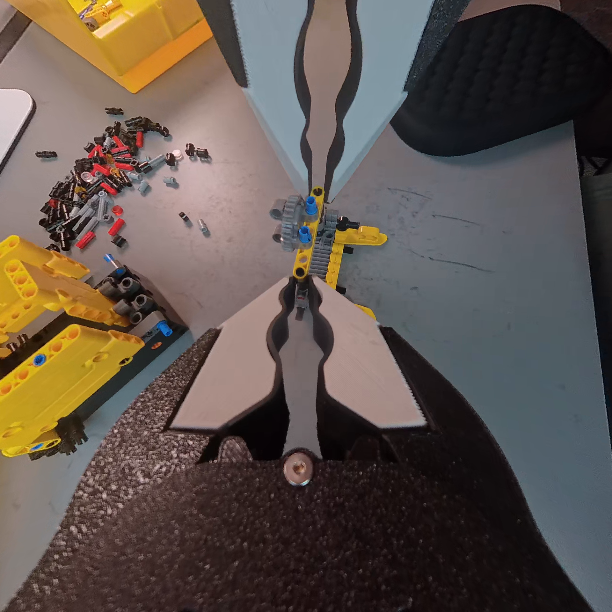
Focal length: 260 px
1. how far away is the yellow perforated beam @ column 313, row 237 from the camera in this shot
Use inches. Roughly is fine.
5 in.
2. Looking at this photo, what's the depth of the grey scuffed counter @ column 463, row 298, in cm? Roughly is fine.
18 cm.
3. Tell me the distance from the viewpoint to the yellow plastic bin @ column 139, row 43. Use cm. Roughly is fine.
22 cm.
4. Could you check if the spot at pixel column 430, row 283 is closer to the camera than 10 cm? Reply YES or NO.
NO.
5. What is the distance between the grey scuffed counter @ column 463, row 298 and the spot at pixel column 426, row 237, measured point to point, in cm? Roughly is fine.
5 cm.
